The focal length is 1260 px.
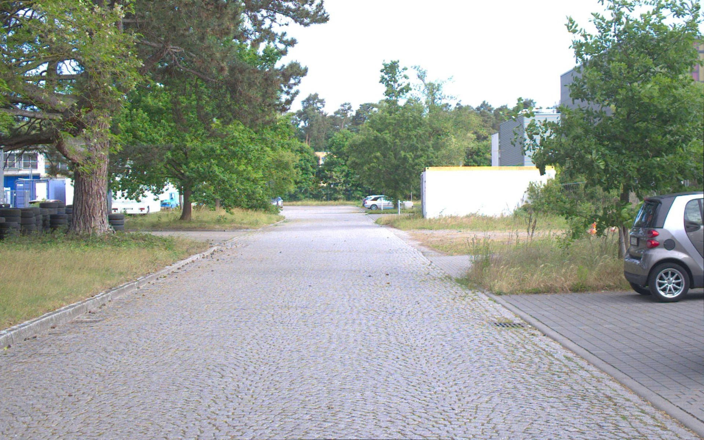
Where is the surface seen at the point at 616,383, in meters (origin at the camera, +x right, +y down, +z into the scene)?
(2.36, 1.48, 11.12)

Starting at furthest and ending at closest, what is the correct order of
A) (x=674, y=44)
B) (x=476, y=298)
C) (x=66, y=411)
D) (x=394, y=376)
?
(x=674, y=44) → (x=476, y=298) → (x=394, y=376) → (x=66, y=411)

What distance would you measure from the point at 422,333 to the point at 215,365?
3.60 metres

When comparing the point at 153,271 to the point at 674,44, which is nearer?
the point at 674,44

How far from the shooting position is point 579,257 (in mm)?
22331

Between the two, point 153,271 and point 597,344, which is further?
point 153,271

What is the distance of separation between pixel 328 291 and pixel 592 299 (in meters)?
4.24

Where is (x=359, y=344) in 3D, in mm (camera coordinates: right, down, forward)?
(97, 1340, 13108)

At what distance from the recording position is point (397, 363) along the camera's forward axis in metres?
11.7

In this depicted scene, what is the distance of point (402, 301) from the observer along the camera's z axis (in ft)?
61.6

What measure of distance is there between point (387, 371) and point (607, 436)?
321cm

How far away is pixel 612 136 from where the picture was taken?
21.7 meters

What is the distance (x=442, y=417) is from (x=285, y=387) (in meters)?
1.88

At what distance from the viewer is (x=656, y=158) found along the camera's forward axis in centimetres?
2236

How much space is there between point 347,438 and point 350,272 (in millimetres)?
17570

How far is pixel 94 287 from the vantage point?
1934 cm

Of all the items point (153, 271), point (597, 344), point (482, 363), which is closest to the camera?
point (482, 363)

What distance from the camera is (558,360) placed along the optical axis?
12357mm

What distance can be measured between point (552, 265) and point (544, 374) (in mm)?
10418

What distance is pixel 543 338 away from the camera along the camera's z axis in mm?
14380

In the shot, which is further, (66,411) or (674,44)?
(674,44)

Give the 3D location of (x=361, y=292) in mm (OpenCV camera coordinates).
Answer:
(191, 1237, 20470)

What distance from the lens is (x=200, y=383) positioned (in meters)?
10.4
